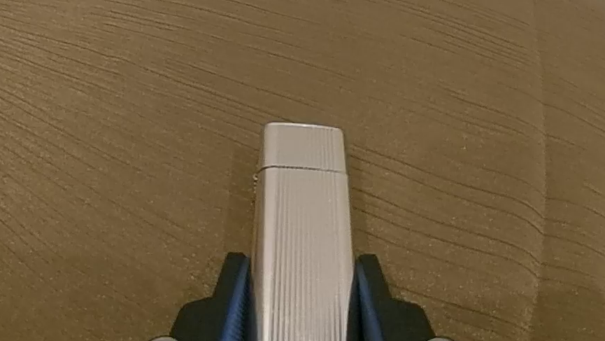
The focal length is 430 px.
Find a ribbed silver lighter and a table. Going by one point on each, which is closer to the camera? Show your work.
Ribbed silver lighter: at (301, 230), depth ~ 11.6 cm
Table: at (515, 89), depth ~ 18.6 cm
Comparison: 11.6 < 18.6
Closer: ribbed silver lighter
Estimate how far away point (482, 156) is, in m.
0.16
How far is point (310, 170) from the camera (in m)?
0.13
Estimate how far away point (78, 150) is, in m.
0.15
